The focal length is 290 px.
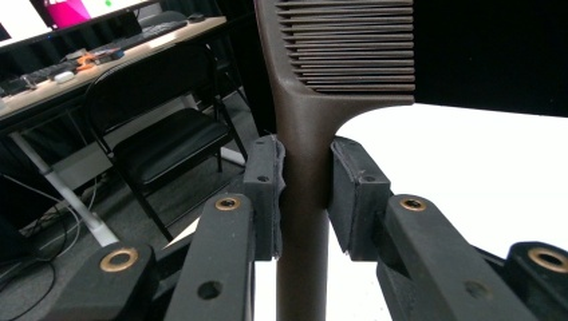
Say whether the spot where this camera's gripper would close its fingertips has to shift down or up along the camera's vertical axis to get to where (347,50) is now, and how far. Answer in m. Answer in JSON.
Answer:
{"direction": "up", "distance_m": 0.043}

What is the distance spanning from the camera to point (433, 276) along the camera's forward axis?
0.052 meters

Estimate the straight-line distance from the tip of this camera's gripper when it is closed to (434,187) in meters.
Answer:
0.285

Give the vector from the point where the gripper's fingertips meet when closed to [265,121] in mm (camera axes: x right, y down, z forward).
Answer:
(-95, -202, 1349)

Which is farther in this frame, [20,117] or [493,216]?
[20,117]

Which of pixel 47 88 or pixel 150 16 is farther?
pixel 150 16

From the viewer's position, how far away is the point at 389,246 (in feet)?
0.242

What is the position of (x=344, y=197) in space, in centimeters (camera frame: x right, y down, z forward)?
(1.9, 1.1, 8.6)

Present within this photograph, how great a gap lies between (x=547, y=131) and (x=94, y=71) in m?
1.133

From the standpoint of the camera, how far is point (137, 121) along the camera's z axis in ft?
4.747

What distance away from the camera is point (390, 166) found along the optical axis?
388mm

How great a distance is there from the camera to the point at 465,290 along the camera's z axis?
49 millimetres

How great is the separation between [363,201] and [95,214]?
5.738 ft

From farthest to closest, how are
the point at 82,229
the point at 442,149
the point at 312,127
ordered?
1. the point at 82,229
2. the point at 442,149
3. the point at 312,127

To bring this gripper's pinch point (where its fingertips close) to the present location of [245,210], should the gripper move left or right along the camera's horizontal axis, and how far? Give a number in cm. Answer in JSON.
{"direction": "left", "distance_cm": 2.0}

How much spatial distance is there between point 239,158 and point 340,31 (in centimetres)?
151.7

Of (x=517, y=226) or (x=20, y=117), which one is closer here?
(x=517, y=226)

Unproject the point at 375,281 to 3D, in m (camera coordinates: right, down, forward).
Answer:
(0.085, 0.111, 0.263)

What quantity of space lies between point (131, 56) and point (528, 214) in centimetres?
114.2

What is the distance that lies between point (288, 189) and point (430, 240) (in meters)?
0.051

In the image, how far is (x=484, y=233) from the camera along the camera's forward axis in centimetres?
28.0

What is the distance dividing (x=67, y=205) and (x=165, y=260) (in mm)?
1849

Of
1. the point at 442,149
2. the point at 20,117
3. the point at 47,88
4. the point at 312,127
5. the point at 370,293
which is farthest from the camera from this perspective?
the point at 47,88

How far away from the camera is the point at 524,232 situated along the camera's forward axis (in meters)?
0.271

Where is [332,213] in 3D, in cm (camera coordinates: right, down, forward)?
(1.7, 1.8, 9.8)

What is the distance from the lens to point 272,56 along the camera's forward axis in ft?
0.325

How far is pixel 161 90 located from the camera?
0.914 meters
